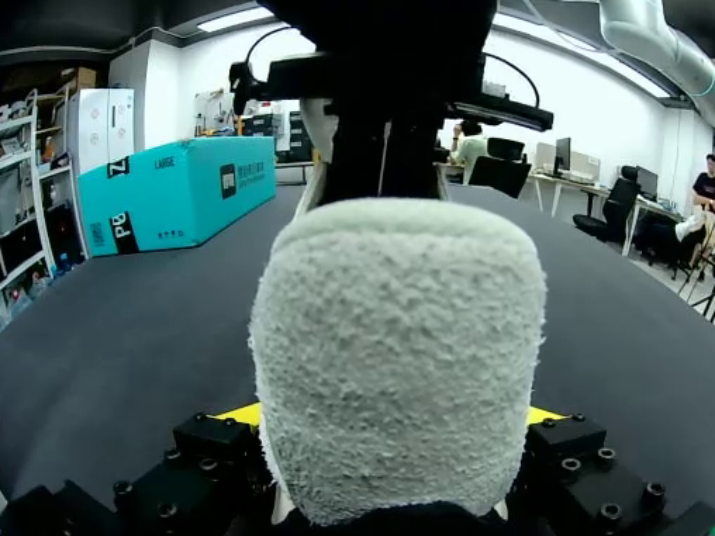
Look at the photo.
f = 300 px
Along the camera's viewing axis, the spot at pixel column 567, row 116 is 260 centimeters out.
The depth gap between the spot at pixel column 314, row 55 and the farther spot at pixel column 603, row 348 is 7 centimeters.
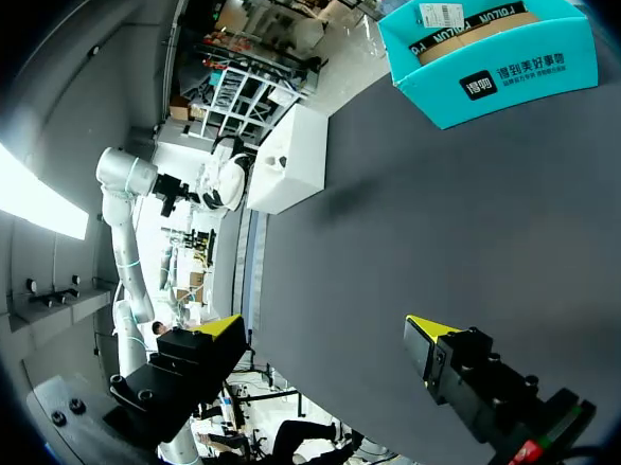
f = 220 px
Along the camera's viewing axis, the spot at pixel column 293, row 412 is 197 centimeters out.
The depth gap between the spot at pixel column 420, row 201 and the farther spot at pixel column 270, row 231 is 64 centimeters.
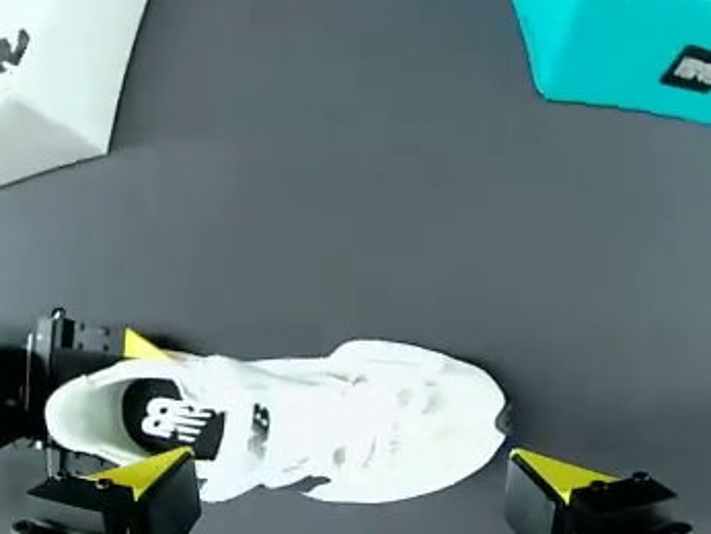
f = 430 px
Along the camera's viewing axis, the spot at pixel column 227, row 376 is 23 centimeters out.
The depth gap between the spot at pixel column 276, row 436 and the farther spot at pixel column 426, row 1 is 13 centimeters.
